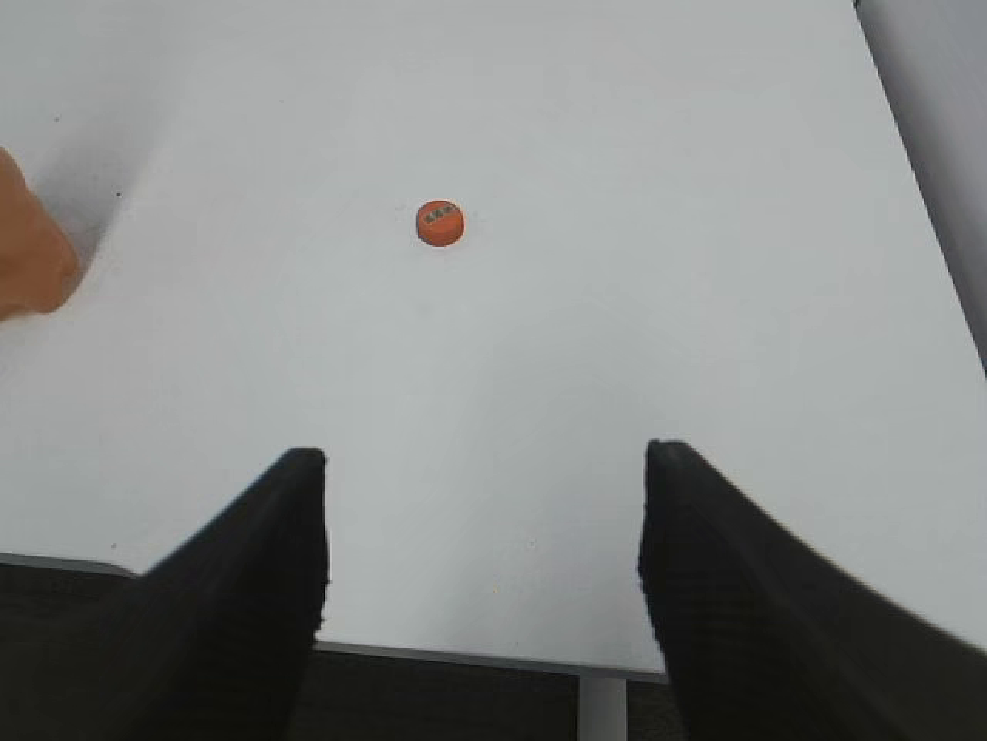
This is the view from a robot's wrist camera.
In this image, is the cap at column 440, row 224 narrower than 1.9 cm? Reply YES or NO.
NO
